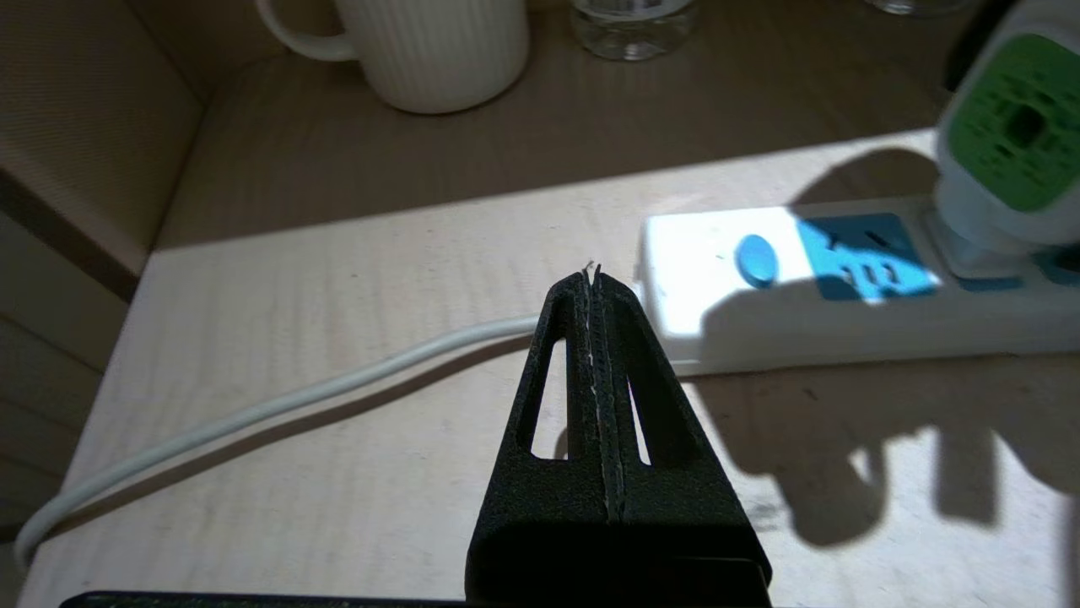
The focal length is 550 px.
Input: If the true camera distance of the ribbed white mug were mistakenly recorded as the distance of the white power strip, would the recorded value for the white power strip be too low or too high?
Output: too high
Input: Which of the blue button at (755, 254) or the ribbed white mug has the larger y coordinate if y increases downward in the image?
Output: the blue button
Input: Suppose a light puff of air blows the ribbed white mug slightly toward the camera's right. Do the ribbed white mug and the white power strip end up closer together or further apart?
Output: closer together
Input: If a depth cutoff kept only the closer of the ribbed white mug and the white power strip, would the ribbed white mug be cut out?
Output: yes
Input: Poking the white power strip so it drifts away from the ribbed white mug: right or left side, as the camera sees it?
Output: left
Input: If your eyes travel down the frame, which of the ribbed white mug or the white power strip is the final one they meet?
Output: the white power strip
